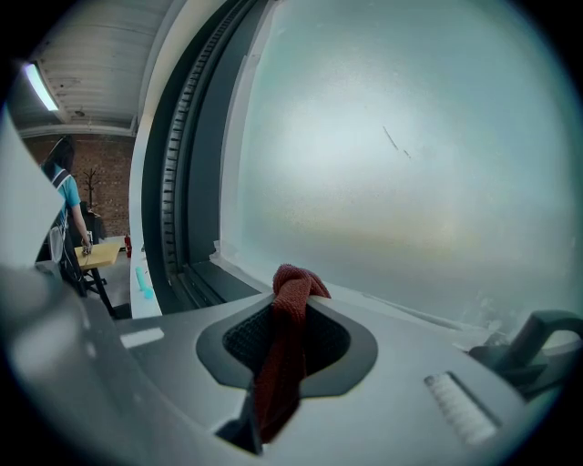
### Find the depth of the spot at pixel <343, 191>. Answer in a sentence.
The distance between the camera and the spot at pixel <343, 191> comes out to 4.1 in.

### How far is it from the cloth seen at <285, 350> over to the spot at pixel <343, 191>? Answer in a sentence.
The distance separating the cloth seen at <285, 350> and the spot at pixel <343, 191> is roughly 5.0 in.

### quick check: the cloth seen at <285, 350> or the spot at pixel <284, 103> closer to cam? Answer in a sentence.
In the depth comparison of the cloth seen at <285, 350> and the spot at pixel <284, 103>, the closer one is the cloth seen at <285, 350>.

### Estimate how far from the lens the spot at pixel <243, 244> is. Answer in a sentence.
The spot at pixel <243, 244> has a depth from the camera of 7.2 in.

